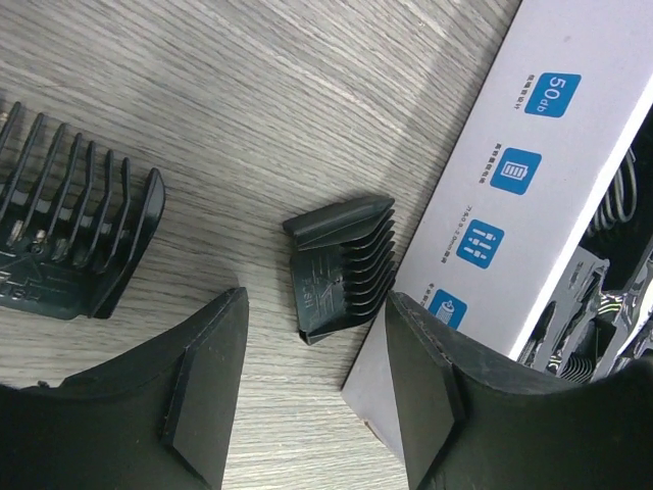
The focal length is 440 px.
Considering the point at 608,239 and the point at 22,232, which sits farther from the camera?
the point at 608,239

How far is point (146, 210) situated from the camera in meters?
0.113

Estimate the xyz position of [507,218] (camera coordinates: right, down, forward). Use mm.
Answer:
(65, -9, 158)

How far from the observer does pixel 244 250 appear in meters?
0.146

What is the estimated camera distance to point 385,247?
0.174 meters

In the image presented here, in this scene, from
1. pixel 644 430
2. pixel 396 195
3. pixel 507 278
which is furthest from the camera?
pixel 396 195

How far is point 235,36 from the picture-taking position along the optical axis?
11.9cm

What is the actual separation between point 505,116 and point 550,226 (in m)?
0.048

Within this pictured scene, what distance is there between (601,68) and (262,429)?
18.3 centimetres

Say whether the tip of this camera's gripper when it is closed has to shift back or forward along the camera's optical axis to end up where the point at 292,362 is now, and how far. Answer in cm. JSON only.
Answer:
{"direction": "forward", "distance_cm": 3.0}

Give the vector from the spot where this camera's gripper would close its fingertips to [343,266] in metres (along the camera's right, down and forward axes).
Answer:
(0.011, -0.011, 0.013)

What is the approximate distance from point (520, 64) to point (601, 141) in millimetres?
47

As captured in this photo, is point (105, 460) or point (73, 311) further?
point (73, 311)

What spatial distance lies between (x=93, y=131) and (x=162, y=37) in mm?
29

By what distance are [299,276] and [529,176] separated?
0.088m

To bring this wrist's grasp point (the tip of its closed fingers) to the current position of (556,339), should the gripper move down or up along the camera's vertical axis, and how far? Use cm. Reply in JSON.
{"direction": "down", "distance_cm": 2.3}

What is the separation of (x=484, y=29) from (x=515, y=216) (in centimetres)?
7.6

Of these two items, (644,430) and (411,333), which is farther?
(411,333)

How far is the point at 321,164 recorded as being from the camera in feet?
0.496

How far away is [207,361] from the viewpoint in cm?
9.8

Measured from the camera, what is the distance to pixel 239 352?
13.3cm

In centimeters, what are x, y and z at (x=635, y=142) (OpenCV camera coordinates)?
(15.8, -5.2, 22.5)

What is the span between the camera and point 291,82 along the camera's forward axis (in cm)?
13.4

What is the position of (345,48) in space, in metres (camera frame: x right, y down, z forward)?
(0.006, -0.062, 0.140)

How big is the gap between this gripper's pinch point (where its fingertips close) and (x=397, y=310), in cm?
3.6

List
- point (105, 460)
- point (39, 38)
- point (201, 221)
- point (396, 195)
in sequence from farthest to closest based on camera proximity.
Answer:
point (396, 195) > point (201, 221) > point (39, 38) > point (105, 460)

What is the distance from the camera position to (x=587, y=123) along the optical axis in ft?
0.474
